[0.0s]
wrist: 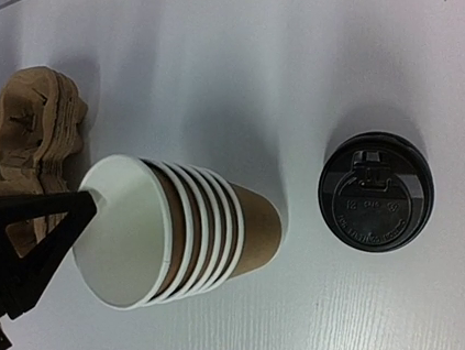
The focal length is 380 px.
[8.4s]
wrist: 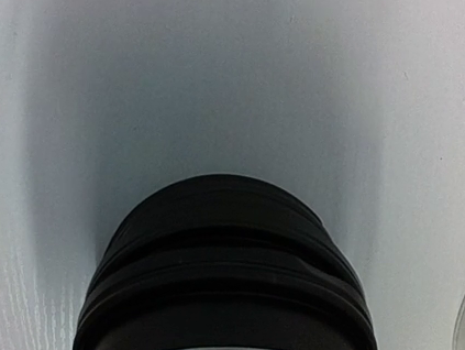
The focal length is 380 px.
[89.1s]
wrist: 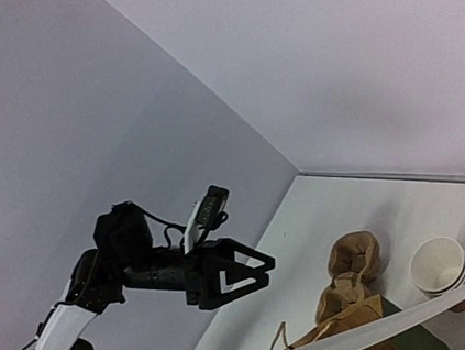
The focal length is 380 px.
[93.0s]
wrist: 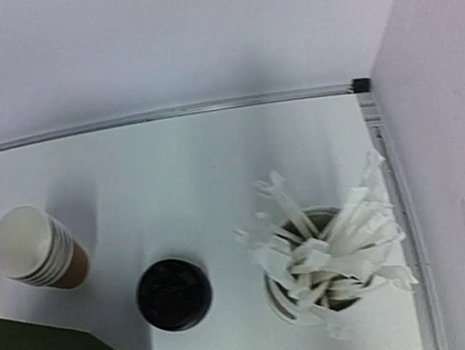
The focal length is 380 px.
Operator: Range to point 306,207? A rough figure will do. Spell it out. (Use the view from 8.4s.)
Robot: thirteen centimetres
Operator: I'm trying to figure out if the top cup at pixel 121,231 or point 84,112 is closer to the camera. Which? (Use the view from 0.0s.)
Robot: the top cup at pixel 121,231
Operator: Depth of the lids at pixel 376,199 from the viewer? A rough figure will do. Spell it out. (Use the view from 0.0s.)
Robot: twenty-six centimetres
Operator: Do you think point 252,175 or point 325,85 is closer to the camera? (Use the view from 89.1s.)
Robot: point 325,85
